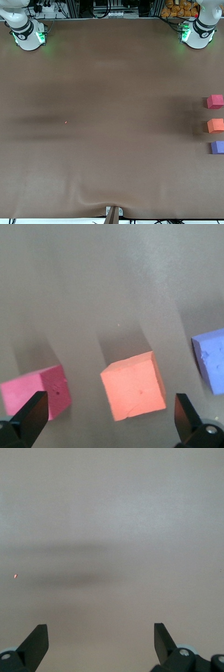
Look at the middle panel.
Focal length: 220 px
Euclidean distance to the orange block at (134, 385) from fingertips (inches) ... 3.5
